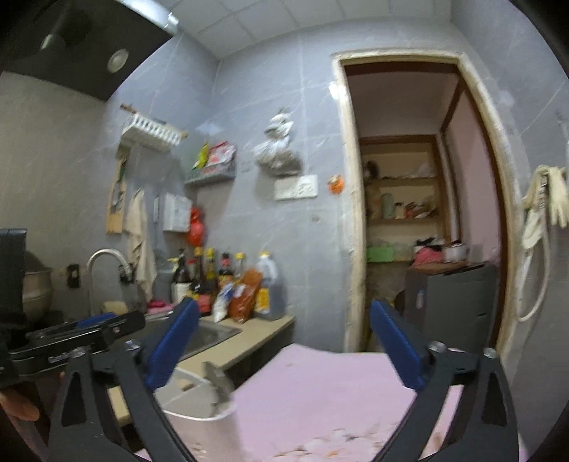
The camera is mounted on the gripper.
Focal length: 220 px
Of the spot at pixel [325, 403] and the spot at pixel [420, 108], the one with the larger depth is the spot at pixel [420, 108].
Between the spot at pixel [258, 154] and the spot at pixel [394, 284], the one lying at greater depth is the spot at pixel [394, 284].
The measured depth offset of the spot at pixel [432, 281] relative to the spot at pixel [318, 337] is 4.8 in.
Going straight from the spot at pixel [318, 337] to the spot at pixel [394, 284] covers 54.2 in.
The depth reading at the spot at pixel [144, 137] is 26.5 in.
